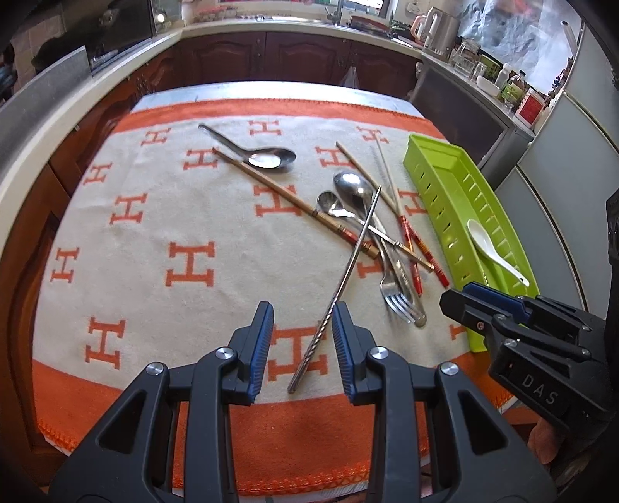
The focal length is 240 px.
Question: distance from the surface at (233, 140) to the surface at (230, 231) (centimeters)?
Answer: They're about 15.3 cm apart.

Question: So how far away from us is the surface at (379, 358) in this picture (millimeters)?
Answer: Around 74 mm.

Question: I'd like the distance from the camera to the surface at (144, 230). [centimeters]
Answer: I'd estimate 20.5 cm.

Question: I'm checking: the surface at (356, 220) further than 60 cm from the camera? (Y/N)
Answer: N.

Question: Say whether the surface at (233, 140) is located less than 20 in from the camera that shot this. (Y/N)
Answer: Y.

